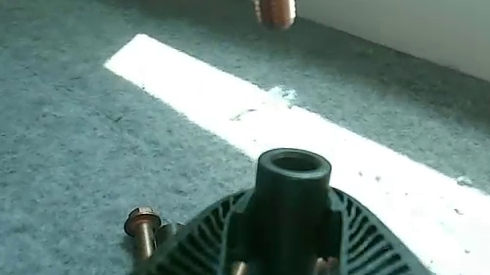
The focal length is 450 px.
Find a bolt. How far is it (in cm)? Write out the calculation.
Position in the image: (143, 220)
Edge pixels: (136, 251), (146, 207)
Apparent span = √((146 − 136)² + (251 − 207)²) = 45 px
Physical span ≈ 2.5 cm
Distance from the camera = focal length × physical span ÷ apparent span = 450 × 2.5 ÷ 45 = 25.0 cm
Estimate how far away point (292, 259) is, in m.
0.109
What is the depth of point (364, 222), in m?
0.107
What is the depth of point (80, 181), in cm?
30.8
